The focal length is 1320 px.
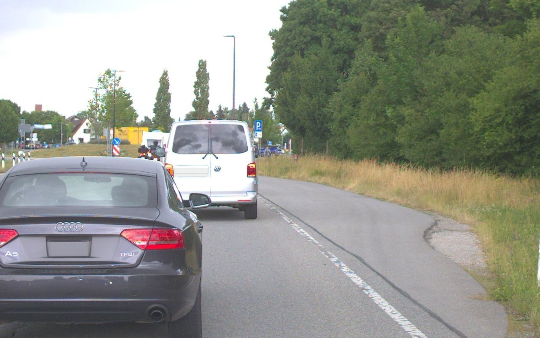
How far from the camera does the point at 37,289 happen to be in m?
8.75

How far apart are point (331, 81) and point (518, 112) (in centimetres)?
3577

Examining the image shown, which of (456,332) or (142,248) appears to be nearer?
(142,248)

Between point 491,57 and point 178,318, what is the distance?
42003mm

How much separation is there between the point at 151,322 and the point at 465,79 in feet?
140

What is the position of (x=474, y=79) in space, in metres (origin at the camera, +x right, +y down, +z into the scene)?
(7.61, -3.30, 49.42)

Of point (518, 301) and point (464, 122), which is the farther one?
point (464, 122)

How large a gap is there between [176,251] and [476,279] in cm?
685

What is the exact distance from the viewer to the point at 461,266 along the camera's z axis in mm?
16561

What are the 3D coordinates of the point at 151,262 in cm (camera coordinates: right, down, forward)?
(-80, 62, 890)

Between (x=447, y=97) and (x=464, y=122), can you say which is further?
(x=447, y=97)

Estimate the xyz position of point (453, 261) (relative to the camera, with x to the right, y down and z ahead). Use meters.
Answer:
(2.37, 1.18, 17.16)

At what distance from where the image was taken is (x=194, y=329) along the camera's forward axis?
375 inches

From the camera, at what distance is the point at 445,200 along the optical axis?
112 feet

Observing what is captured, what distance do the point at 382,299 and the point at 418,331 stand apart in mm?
2118

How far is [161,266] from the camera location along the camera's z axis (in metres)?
8.90

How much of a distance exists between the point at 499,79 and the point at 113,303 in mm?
42448

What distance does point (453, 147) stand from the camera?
54178 millimetres

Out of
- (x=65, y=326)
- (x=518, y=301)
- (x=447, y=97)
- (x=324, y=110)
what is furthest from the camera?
(x=324, y=110)

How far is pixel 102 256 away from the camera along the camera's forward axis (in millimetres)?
8870

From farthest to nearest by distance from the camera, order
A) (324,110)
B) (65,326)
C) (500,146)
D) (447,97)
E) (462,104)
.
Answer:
(324,110), (447,97), (462,104), (500,146), (65,326)

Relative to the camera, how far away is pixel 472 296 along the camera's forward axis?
43.4ft

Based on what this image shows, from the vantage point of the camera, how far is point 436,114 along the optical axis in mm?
56234
